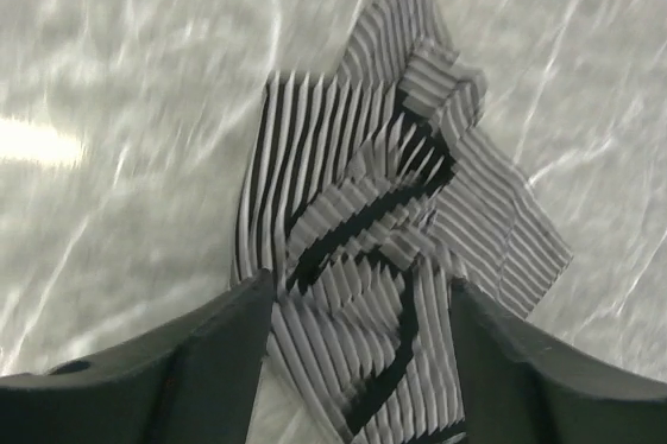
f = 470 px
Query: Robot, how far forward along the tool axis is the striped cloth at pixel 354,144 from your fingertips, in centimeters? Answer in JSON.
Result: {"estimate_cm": 17.6}
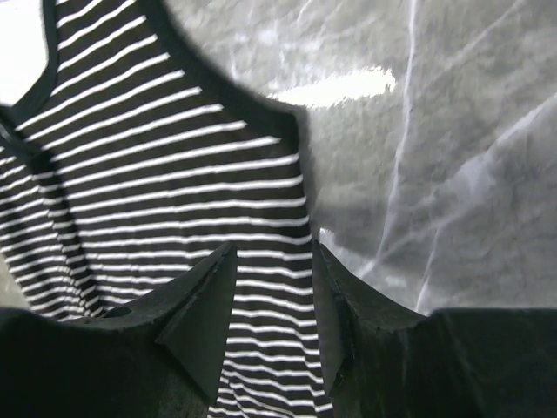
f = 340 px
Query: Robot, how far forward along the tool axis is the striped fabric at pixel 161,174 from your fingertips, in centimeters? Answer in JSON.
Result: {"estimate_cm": 5.8}
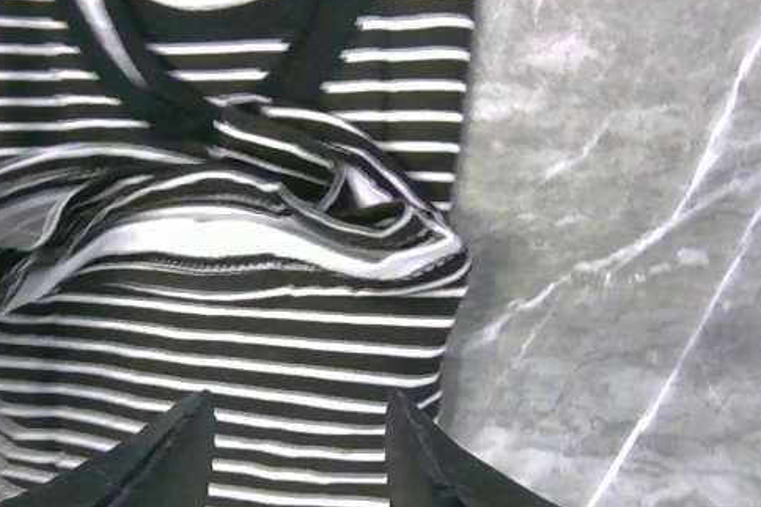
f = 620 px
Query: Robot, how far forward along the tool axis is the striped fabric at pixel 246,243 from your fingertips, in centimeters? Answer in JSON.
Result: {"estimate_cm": 7.2}
